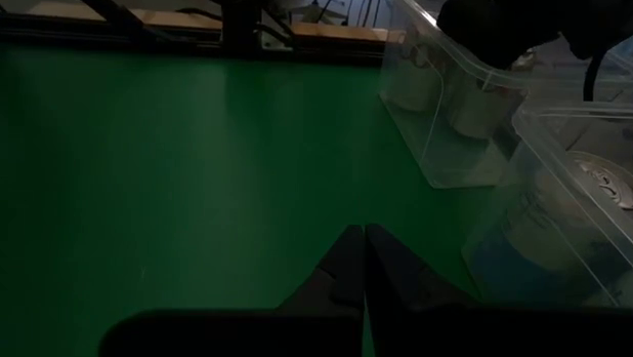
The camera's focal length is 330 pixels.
For the log: distance between point x=123, y=275 and point x=101, y=251?
[A] 3.2 cm
[B] 5.6 cm
A
From this vantage point, how far off is point x=123, y=275?
[A] 13.2 cm
[B] 26.0 cm
B
What's the depth of point x=101, y=251 in this frame?
[A] 39.7 cm
[B] 27.3 cm
[C] 57.7 cm
B
What distance is there between point x=291, y=207 and point x=64, y=153?
[A] 11.3 cm
[B] 52.5 cm
[C] 5.2 cm
[D] 24.3 cm
D
Checking: how far is point x=436, y=295 from my camera right now?
[A] 2.9 cm
[B] 6.0 cm
B
Point x=90, y=271 to point x=436, y=295, how far?
[A] 28.6 cm
[B] 17.1 cm
A
What distance separates point x=64, y=153 from the camera?
[A] 34.6 cm
[B] 18.8 cm
A
Checking: how far is point x=541, y=147 from my camera right now?
[A] 19.6 cm
[B] 9.0 cm
[C] 42.9 cm
A
